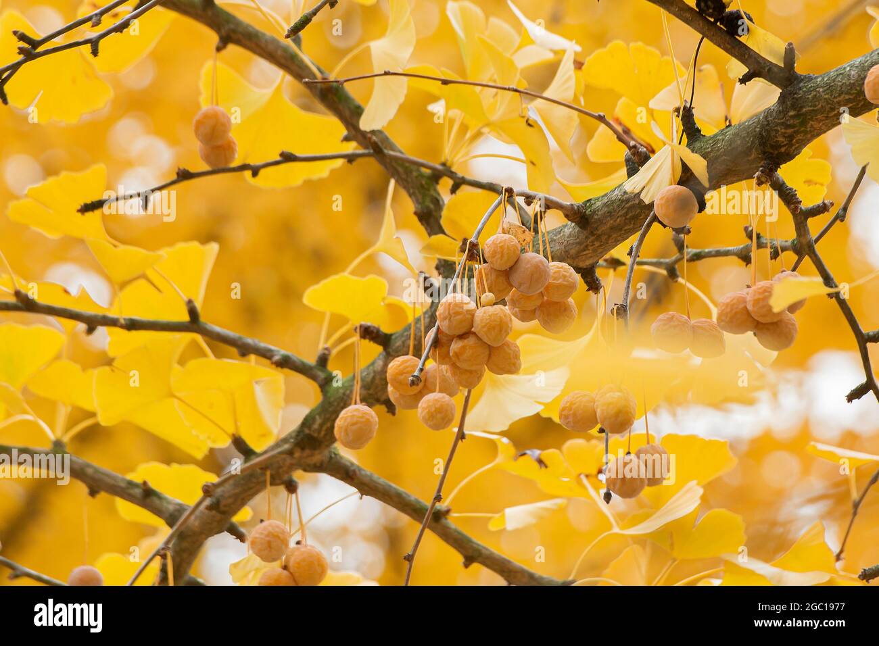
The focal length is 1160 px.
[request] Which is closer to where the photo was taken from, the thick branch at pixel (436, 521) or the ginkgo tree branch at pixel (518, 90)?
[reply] The ginkgo tree branch.
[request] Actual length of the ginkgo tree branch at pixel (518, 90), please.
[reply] Around 0.159m.
